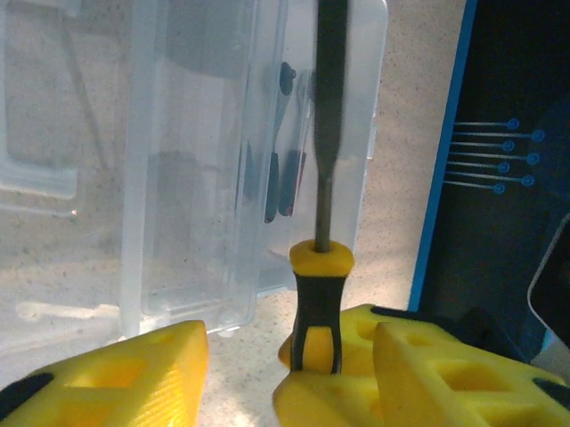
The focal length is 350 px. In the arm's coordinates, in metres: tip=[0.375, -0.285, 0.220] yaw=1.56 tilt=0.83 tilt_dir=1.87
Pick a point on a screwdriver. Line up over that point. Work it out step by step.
Screwdriver: at (321, 261)
Where the gripper would land: (74, 213)
Offset right in the image ~ 0.018 m
Offset up in the image ~ 0.016 m (measured in the arm's xy plane; from this camera angle, the point appears below the landing spot)
Image right, in the arm's axes = (cos(yaw), sin(yaw)) = (cos(1.56), sin(1.56)) = (0.011, 1.000)
Image up, in the arm's axes = (-sin(yaw), cos(yaw)) = (-1.000, 0.011)
Move = offset right * image right + offset up * image up = 0.018 * (0.011, 1.000) + 0.016 * (-1.000, 0.011) = (-0.016, 0.018) m
Goal = tip + move = (0.375, -0.285) + (-0.016, 0.018) = (0.359, -0.267) m
Distance to move = sqrt((-0.016)**2 + 0.018**2) = 0.024 m
Lined up before moving (within 0.02 m)? 0.024 >= 0.02, so no
